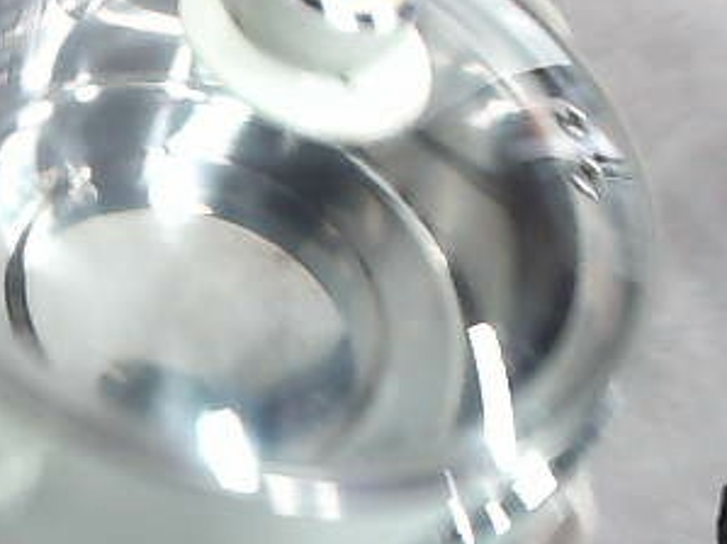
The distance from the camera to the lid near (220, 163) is 17 in.
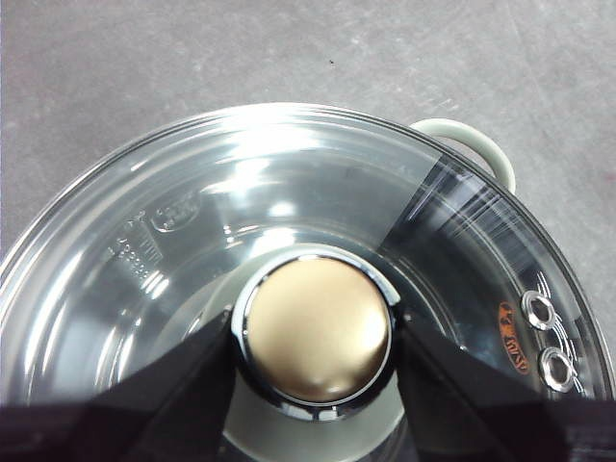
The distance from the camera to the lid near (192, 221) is 8 in.
